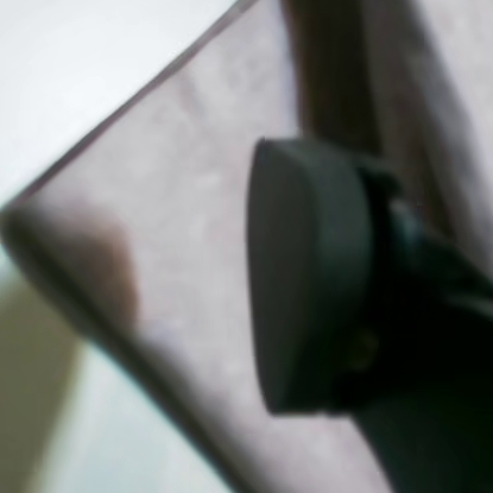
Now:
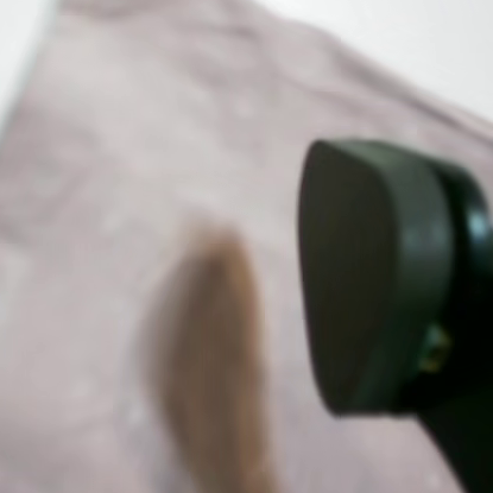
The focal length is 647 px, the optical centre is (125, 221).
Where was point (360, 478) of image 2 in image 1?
hidden
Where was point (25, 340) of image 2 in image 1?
[223, 176]
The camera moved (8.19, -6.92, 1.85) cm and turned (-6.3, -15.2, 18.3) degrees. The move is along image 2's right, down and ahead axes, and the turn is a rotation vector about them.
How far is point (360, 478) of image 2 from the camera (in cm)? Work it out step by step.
In image 1: hidden, so can't triangulate
Depth by eye ≈ 14.2 cm
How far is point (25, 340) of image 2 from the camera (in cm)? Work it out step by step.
In image 1: (223, 176)
Lens distortion: small
Without the rotation = (223, 176) rotated by (6.3, 15.2, -18.3) degrees = (377, 38)
Shift in x = 377 − 25 = 352 px
Pixels from centre = 377 − 125 = 252 px
Depth = (focal length × move right − pixels from centre × move ahead) / shift = (647 × 8.19 − 252 × 1.85) / 352 = (5298.93 − 466.2) / 352 = 4832.73 / 352 = 13.7 cm
